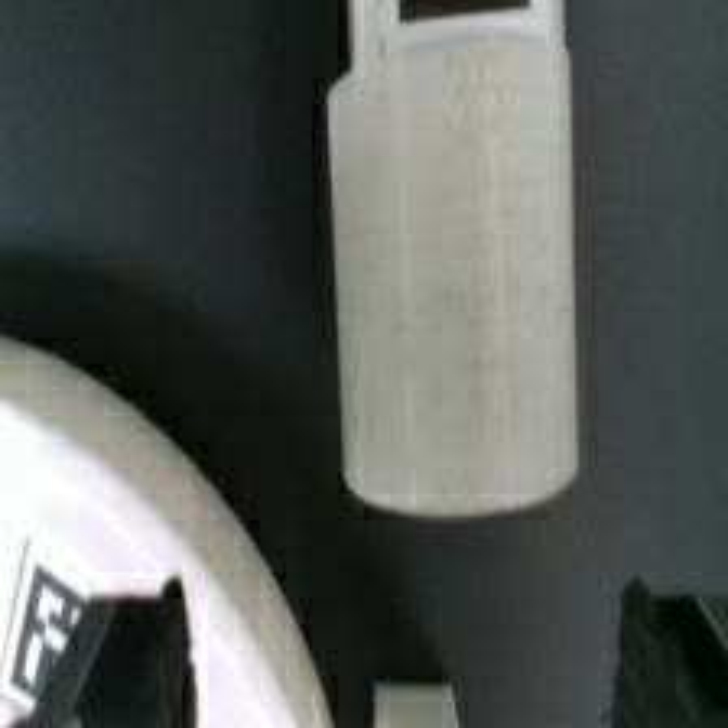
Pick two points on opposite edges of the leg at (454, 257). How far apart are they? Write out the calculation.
True size ≈ 3.7 cm
Opposite edges: (337, 259), (575, 255)
Size in the image = sqrt((575 - 337)^2 + (259 - 255)^2) = 238 px
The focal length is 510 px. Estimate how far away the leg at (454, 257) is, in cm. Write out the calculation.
Depth = focal length * true size / size in the image = 510 * 3.7 / 238 = 7.9 cm
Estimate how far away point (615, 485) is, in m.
0.128
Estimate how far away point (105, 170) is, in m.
0.111
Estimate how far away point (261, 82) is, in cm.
11.0
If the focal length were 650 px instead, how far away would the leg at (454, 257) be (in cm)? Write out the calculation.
Depth = focal length * true size / size in the image = 650 * 3.7 / 238 = 10.1 cm
